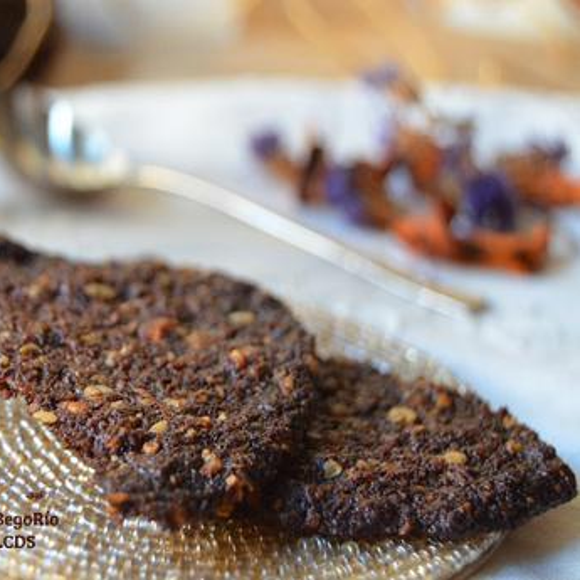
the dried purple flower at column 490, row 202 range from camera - 373 millimeters
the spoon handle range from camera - 370 millimeters
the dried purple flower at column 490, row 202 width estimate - 14 millimeters
